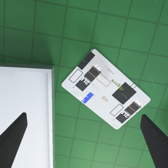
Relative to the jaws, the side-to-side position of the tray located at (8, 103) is 9 centimetres to the left.
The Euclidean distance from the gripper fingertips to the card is 6 centimetres.
